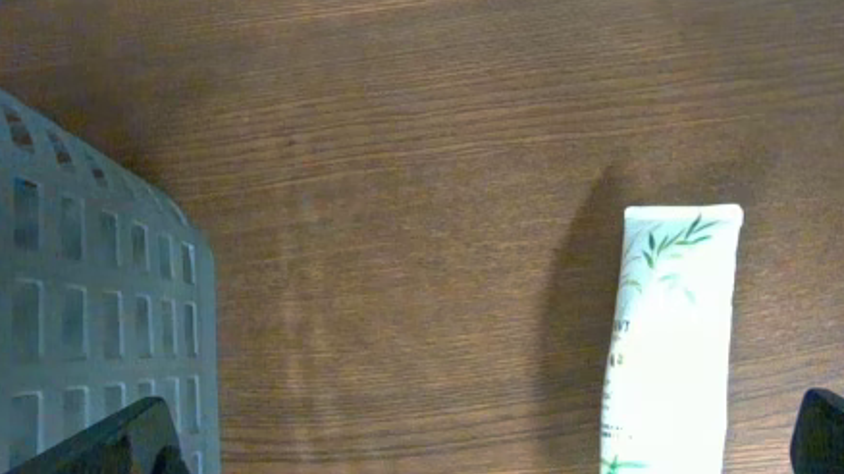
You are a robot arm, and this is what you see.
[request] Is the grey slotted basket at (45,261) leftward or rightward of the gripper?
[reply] left
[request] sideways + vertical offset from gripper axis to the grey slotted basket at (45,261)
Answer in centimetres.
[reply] left: 15 centimetres / down: 4 centimetres
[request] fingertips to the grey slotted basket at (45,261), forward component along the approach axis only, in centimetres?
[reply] approx. 12 centimetres
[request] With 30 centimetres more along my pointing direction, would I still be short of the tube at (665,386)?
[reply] no
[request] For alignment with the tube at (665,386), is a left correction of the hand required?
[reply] no
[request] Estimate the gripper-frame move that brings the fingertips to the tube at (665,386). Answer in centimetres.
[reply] right: 8 centimetres / down: 13 centimetres / forward: 16 centimetres
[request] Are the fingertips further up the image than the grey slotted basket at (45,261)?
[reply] no
